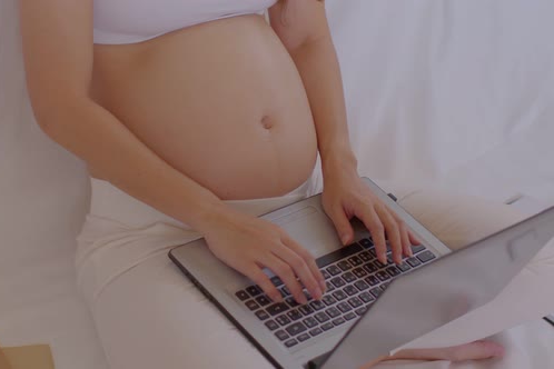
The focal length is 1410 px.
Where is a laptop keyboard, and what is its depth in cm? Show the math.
Position in the image: (339, 295)
Endpoints: (264, 321), (428, 250)
Span in the image = √((428 - 264)² + (321 - 250)²) = 179 px
Physical span ≈ 25.0 cm
Depth = focal length × physical span / span in the image = 1410 × 25.0 / 179 = 196.9 cm
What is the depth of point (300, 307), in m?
1.93
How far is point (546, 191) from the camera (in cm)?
248.4
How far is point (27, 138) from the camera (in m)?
2.31
